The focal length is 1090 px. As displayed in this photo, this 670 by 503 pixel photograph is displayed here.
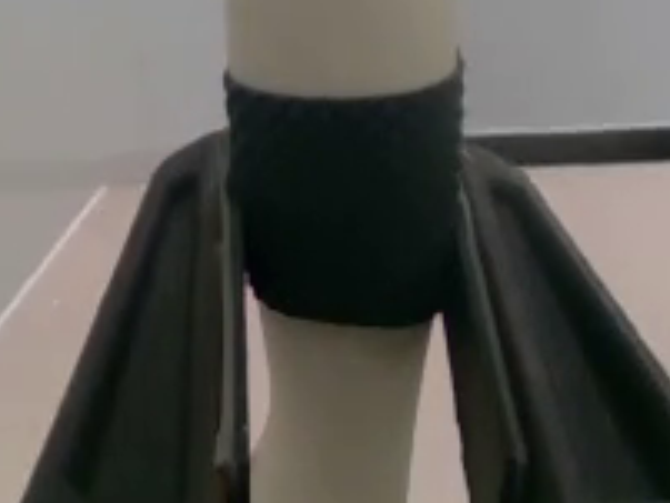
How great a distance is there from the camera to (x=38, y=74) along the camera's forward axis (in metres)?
0.97

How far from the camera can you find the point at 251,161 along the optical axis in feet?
0.34

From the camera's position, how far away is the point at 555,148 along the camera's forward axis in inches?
89.45

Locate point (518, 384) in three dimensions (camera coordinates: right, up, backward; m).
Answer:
(0.014, -0.010, -0.086)

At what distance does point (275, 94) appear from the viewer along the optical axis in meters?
0.10

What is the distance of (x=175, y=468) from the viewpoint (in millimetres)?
79

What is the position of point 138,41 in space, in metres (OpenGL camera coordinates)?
(-0.221, 0.236, -1.202)

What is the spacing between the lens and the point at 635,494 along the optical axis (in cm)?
7.9

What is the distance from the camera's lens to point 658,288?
806 mm

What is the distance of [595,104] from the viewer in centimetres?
225.3

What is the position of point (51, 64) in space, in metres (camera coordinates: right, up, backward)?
(-0.266, 0.175, -0.998)

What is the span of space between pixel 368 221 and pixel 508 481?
3.1 cm

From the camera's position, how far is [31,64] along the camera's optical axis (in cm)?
96.0

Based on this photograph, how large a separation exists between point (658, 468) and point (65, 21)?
101.2 cm
